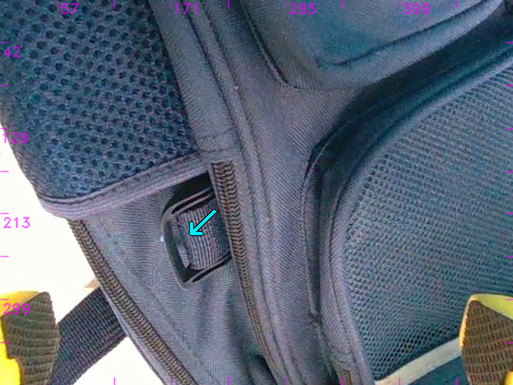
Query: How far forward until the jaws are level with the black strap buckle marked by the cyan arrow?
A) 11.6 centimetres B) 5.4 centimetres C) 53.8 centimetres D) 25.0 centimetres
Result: B) 5.4 centimetres
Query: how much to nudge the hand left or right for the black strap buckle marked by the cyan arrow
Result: left by 2.0 centimetres
